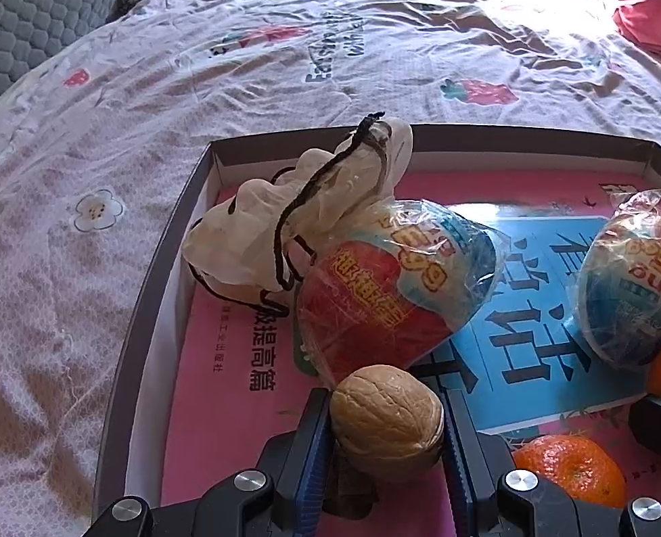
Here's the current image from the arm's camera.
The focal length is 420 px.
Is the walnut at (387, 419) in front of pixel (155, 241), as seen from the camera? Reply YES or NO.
YES
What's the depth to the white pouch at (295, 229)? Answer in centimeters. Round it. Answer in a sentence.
The white pouch at (295, 229) has a depth from the camera of 13 cm.
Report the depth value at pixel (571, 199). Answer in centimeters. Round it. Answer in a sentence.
Judging by eye, pixel (571, 199) is 22 cm from the camera.
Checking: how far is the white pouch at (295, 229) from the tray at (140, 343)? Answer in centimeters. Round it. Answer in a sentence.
The actual distance between the white pouch at (295, 229) and the tray at (140, 343) is close to 7 cm.
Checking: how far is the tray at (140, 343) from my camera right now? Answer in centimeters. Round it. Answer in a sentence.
The estimated depth of the tray at (140, 343) from the camera is 14 cm.
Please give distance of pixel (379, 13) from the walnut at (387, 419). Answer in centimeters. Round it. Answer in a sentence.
The distance separating pixel (379, 13) and the walnut at (387, 419) is roughly 58 cm.
